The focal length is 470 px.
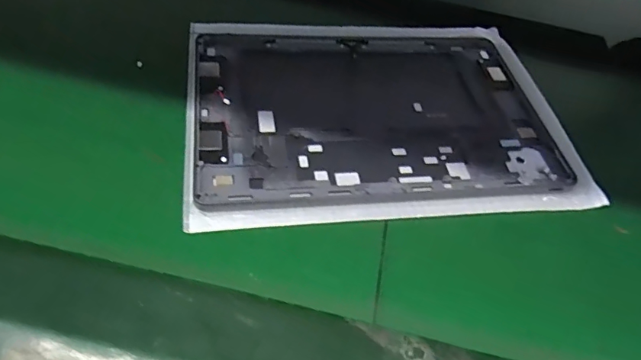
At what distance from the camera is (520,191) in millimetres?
318

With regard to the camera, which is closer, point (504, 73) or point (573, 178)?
point (573, 178)

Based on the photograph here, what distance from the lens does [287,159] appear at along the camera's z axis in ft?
1.019

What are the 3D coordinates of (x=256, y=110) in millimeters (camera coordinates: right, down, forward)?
(-45, -50, 337)

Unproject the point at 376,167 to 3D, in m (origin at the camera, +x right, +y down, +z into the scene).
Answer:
(0.038, -0.008, 0.318)

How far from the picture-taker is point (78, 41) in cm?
60.2

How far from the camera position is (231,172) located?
0.297m

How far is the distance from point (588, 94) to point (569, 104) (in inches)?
1.21

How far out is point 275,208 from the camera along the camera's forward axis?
0.285 m

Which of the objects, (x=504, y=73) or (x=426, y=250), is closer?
(x=426, y=250)

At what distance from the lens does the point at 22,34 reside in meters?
0.514

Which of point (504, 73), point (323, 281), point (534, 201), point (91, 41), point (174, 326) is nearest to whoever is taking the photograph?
point (174, 326)

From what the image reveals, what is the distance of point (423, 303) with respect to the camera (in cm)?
26.8

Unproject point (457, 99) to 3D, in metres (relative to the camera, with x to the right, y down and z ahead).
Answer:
(0.107, -0.063, 0.370)

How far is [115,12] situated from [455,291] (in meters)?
0.593

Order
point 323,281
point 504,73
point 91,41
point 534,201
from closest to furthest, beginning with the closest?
point 323,281 → point 534,201 → point 504,73 → point 91,41

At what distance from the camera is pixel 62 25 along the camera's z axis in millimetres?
571

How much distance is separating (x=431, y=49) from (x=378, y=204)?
17.6cm

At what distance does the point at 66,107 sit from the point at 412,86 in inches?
19.00

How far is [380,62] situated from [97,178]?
512 millimetres

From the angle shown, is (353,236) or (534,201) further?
(534,201)

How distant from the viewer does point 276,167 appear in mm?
305

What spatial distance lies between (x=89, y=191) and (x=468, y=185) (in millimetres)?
602
